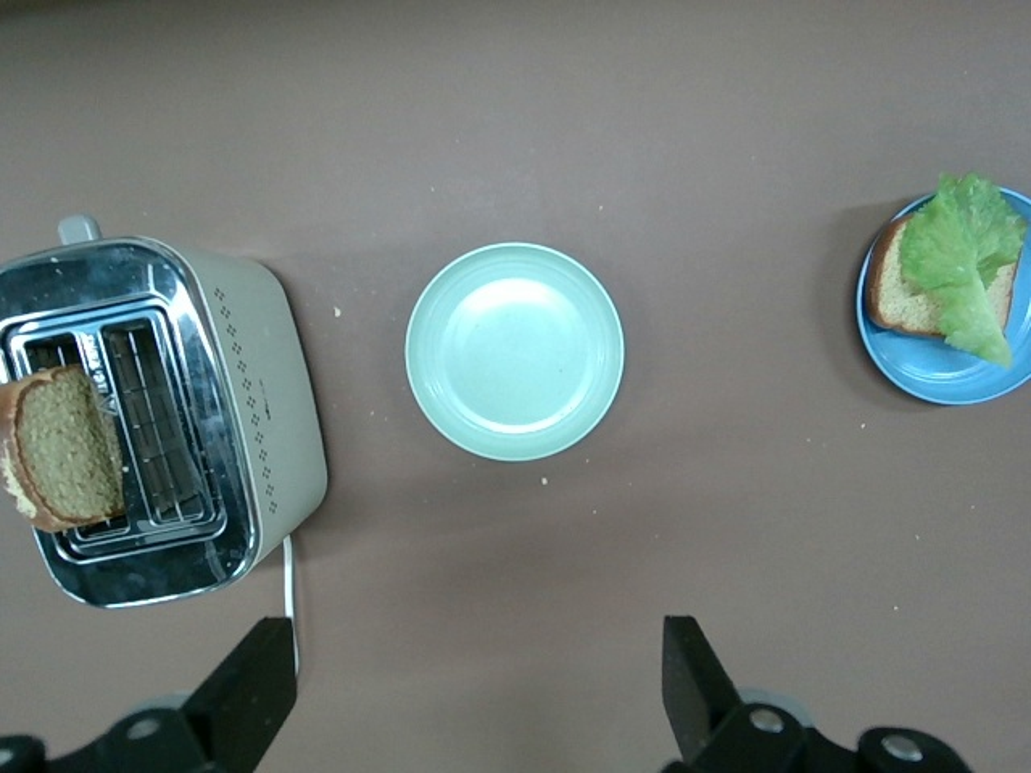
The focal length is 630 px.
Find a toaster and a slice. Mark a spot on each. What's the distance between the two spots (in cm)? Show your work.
Toaster: at (184, 338), depth ≈ 40.9 cm
Slice: at (58, 442), depth ≈ 39.8 cm
Difference across the image ≈ 10.2 cm
Depth difference = 40.9 − 39.8 = 1.1 cm
Distance = √(difference across the image² + depth difference²) = √(10.2² + 1.1²) = 10.3 cm
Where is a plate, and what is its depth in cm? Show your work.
Pixel: (513, 345)
Opposite edges: (406, 351), (622, 351)
Span in the image = 622 − 406 = 216 px
Actual span ≈ 19.8 cm
Distance = focal length × actual span / span in the image = 630 × 19.8 / 216 = 57.8 cm
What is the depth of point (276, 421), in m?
0.488
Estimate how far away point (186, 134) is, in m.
0.569
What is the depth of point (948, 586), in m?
0.621
